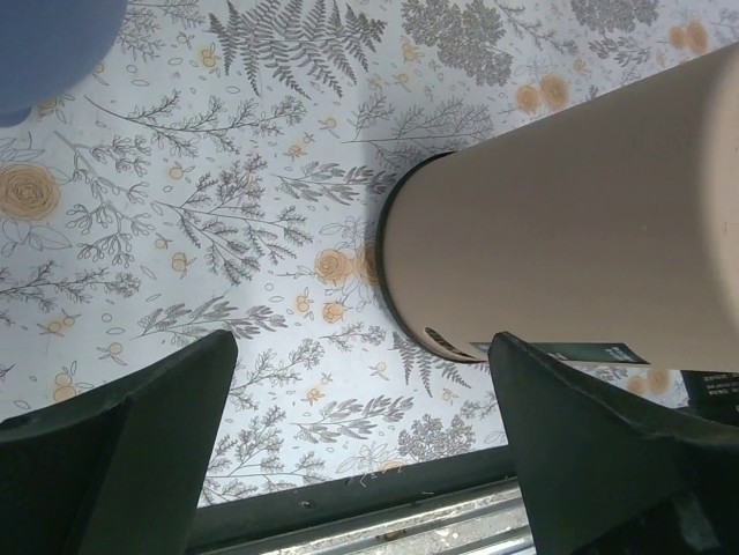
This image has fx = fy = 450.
[request] What is the Euclidean distance from the gripper fingertips to the navy container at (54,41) in cm?
[reply] 23.4 centimeters
